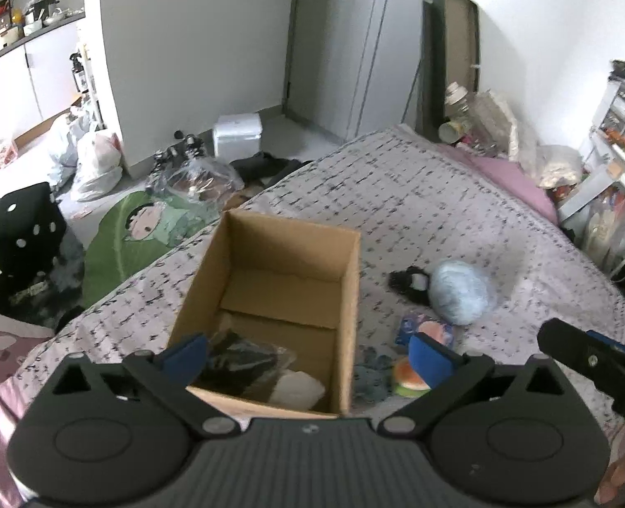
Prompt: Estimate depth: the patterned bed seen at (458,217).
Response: 473 millimeters

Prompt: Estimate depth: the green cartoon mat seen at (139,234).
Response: 919 millimeters

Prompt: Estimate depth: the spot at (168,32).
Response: 808 millimeters

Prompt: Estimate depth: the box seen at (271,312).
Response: 334 millimeters

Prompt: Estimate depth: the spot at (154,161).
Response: 1026 millimeters

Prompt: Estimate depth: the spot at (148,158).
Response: 1098 millimeters

